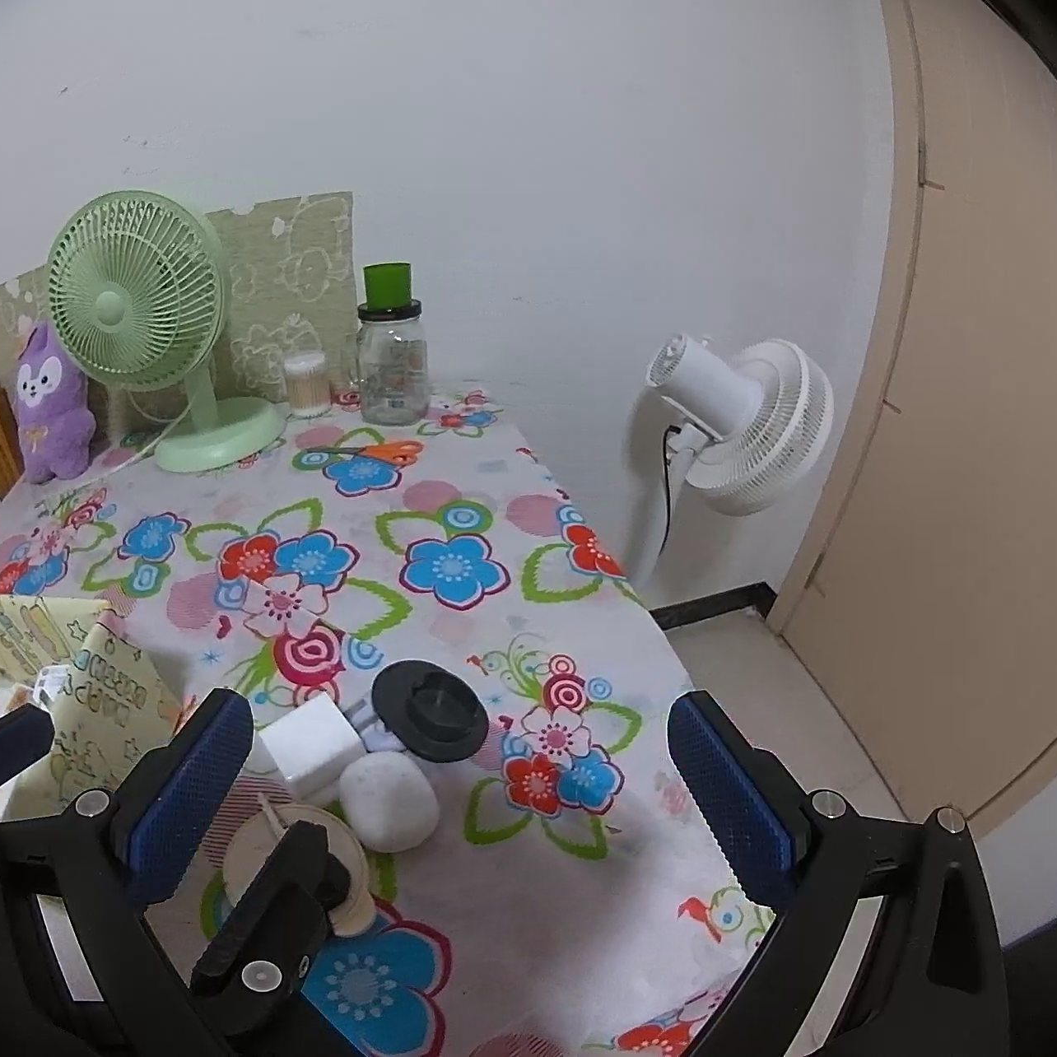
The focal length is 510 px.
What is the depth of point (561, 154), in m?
0.523
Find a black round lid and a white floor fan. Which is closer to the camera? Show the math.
Black round lid: at (428, 705), depth: about 26.0 cm
White floor fan: at (757, 416), depth: about 60.5 cm
Depths: 26.0 < 60.5
Closer to the camera: black round lid
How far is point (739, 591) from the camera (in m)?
1.252
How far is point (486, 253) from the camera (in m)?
0.604
